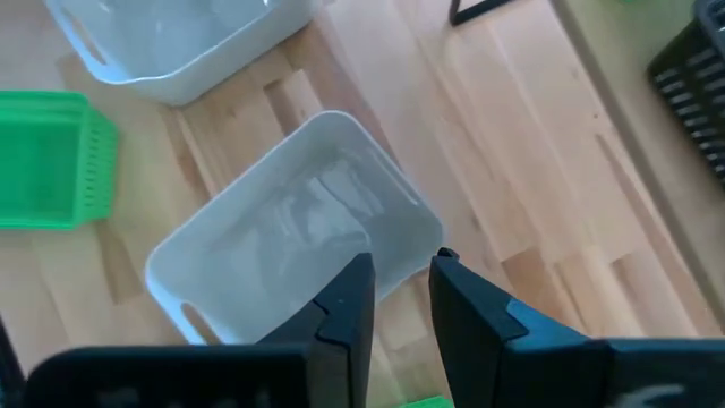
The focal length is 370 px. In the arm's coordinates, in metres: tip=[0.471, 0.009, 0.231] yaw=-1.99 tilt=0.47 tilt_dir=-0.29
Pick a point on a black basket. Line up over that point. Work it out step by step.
Black basket: at (685, 71)
Where the gripper would land: (397, 251)
Gap right in the image ≈ 0.137 m
Gap up in the image ≈ 0.090 m
Image right, in the arm's axes = (cos(yaw), sin(yaw)) = (cos(-1.99), sin(-1.99)) = (-0.407, -0.913)
Image up, in the arm's axes = (-sin(yaw), cos(yaw)) = (0.913, -0.407)
Move = gap right × image right + gap up × image up = 0.137 × (-0.407, -0.913) + 0.090 × (0.913, -0.407) = (0.026, -0.162) m
Goal = tip + move = (0.471, 0.009) + (0.026, -0.162) = (0.497, -0.153) m
Length of the move = √(0.026² + (-0.162)²) = 0.164 m
Lined up to begin with (within 0.02 m)? 0.164 ≥ 0.02, so no
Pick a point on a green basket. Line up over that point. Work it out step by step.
Green basket: at (59, 137)
Where the gripper would land: (397, 251)
Gap right in the image ≈ -0.325 m
Gap up in the image ≈ 0.107 m
Image right, in the arm's axes = (cos(yaw), sin(yaw)) = (cos(-1.99), sin(-1.99)) = (-0.407, -0.913)
Image up, in the arm's axes = (-sin(yaw), cos(yaw)) = (0.913, -0.407)
Move = gap right × image right + gap up × image up = -0.325 × (-0.407, -0.913) + 0.107 × (0.913, -0.407) = (0.230, 0.253) m
Goal = tip + move = (0.471, 0.009) + (0.230, 0.253) = (0.701, 0.262) m
Length of the move = √(0.230² + 0.253²) = 0.342 m
Lined up to begin with (within 0.02 m)? 0.342 ≥ 0.02, so no
